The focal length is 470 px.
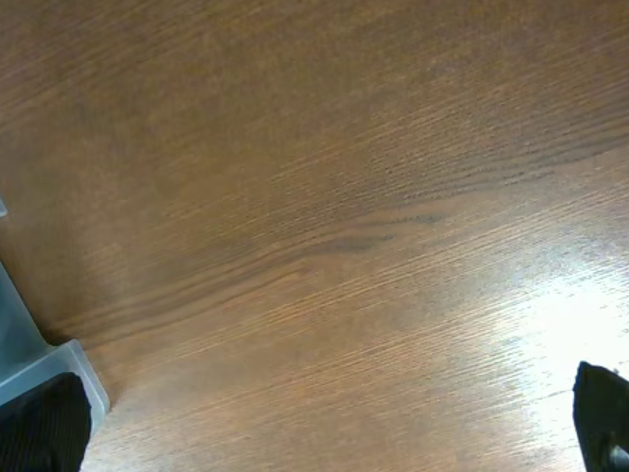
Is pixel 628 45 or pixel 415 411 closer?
pixel 628 45

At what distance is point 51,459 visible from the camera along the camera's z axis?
0.083 m

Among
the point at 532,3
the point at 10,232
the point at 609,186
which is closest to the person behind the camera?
the point at 532,3

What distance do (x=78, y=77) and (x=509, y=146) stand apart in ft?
0.938

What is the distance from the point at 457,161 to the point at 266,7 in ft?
0.510

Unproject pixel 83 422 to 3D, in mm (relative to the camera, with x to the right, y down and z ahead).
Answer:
(-47, 37, 94)

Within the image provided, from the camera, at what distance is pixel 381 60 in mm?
293

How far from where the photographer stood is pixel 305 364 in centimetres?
34.1

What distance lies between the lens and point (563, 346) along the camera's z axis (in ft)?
1.072

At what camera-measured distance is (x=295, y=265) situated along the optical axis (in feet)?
1.069

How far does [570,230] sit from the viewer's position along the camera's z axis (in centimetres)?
30.9

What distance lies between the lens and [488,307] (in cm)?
32.4

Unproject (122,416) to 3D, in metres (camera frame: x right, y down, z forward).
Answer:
(-0.148, 0.138, 0.360)

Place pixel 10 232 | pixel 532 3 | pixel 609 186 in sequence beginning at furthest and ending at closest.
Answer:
pixel 10 232 > pixel 609 186 > pixel 532 3

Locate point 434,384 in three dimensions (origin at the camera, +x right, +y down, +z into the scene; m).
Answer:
(0.086, 0.106, 0.339)

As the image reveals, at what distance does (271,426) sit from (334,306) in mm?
107

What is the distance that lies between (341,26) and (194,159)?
0.128 metres

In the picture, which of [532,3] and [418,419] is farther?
[418,419]

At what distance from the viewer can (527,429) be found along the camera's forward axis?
0.342 m

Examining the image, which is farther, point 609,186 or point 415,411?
point 415,411

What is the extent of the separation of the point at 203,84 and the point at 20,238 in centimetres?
17.3

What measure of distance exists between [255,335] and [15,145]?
0.213 meters

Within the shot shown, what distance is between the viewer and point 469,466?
0.351 metres
